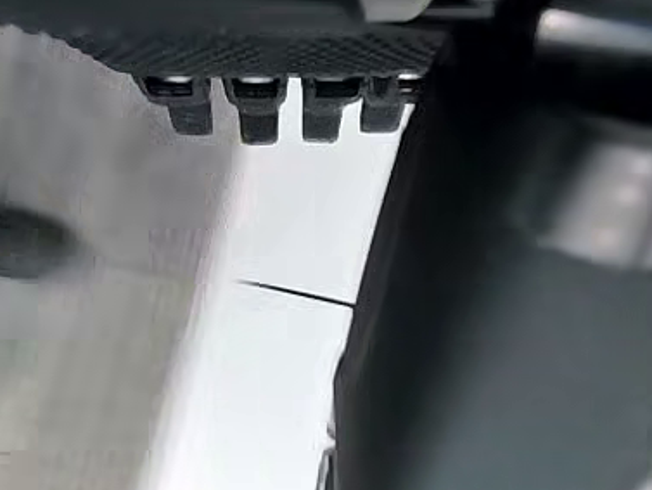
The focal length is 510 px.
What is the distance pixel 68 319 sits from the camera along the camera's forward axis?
1.826 ft

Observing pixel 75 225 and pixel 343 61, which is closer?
pixel 343 61

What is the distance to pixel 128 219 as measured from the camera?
0.59m

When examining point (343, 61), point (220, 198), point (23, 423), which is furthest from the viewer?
point (220, 198)

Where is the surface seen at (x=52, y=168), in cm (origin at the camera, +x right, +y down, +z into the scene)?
(-30.2, -8.4, 54.7)

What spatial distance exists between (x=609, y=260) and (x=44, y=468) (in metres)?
0.65

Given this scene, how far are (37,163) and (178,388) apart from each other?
1.017 ft

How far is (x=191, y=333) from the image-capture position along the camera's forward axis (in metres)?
0.63

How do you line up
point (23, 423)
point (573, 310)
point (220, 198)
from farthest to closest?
1. point (220, 198)
2. point (23, 423)
3. point (573, 310)

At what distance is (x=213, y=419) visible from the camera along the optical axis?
53.2 cm

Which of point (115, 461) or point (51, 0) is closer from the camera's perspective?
point (51, 0)

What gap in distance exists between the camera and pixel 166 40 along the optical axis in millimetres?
63

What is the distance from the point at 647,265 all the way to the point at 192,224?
24.41 inches

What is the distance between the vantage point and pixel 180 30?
60 millimetres

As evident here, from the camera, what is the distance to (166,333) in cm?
61.7

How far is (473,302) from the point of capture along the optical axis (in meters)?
0.04

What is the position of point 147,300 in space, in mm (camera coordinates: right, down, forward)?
(-212, 66, 603)

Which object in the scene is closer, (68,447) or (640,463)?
(640,463)

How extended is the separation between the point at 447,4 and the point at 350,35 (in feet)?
0.04

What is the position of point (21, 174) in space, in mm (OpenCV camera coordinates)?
(-329, -77, 531)

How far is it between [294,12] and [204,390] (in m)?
0.56

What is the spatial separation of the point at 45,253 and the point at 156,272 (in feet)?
0.41

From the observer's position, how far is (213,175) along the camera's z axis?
644 mm
